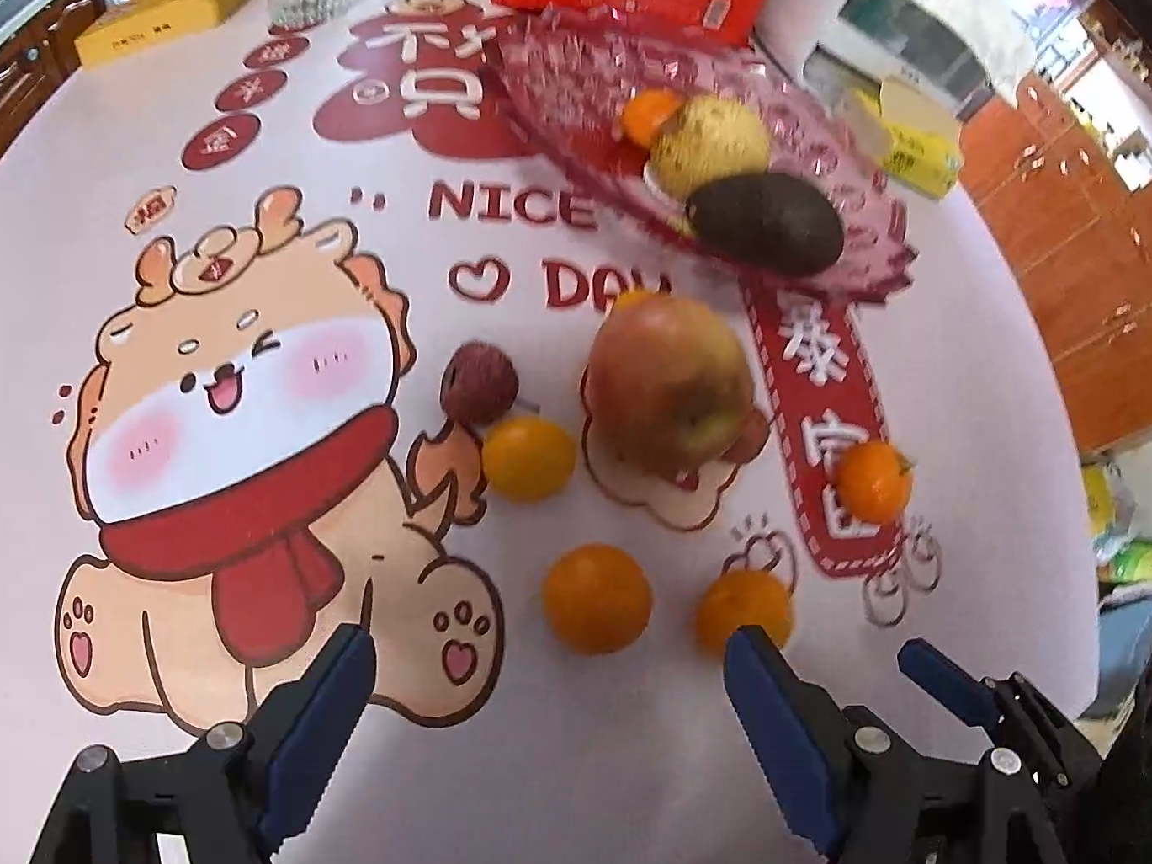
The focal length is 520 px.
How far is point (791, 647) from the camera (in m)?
0.220
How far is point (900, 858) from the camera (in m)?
0.044
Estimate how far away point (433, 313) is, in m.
0.224
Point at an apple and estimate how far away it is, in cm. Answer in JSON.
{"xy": [666, 378], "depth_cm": 17.1}
